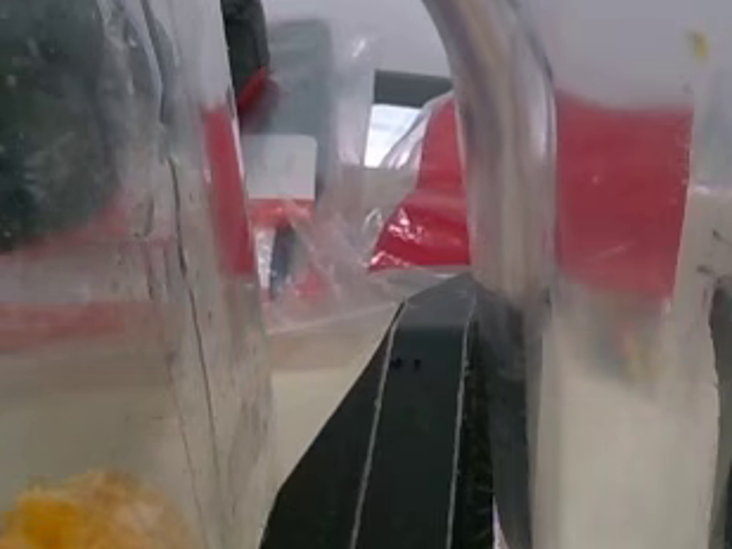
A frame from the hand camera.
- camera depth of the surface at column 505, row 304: 7.6 centimetres
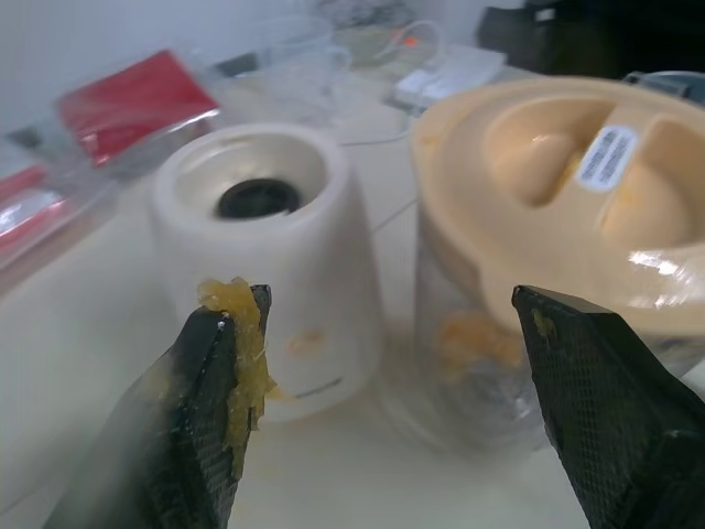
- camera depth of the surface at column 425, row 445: 26.3 centimetres
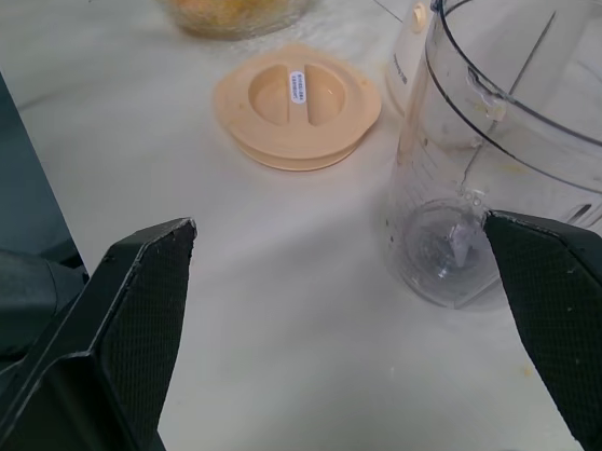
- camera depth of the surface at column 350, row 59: 41.9 centimetres
